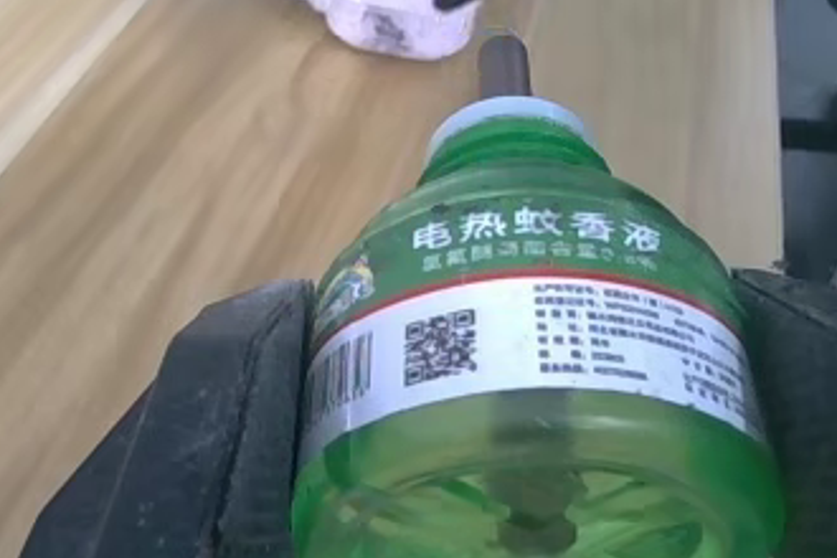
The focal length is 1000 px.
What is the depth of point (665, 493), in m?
0.074
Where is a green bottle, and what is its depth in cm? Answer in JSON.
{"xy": [528, 391], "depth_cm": 7.0}
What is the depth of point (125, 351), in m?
0.248
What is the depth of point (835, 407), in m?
0.073
